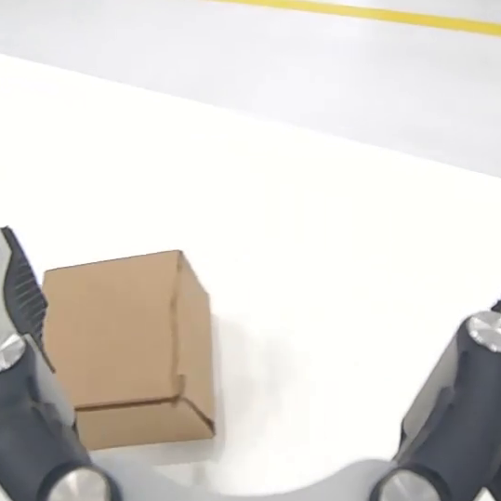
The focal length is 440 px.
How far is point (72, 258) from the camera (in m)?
0.36
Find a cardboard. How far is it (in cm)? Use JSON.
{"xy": [128, 335], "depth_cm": 22.0}
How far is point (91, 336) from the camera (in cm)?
22.1
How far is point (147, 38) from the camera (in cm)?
194.1
